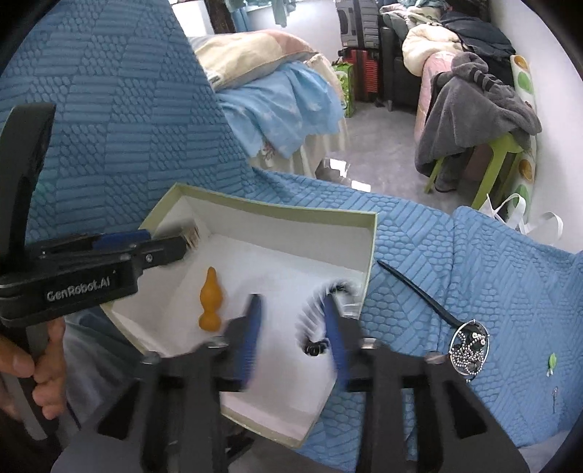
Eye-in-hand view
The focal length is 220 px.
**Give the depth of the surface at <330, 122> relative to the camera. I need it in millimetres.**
569 millimetres

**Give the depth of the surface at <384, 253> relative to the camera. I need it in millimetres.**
264 millimetres

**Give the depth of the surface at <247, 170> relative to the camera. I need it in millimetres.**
374 millimetres

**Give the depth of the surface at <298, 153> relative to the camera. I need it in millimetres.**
598 millimetres

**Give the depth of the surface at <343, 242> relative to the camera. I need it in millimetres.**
210 millimetres

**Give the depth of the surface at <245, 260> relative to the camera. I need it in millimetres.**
296 millimetres

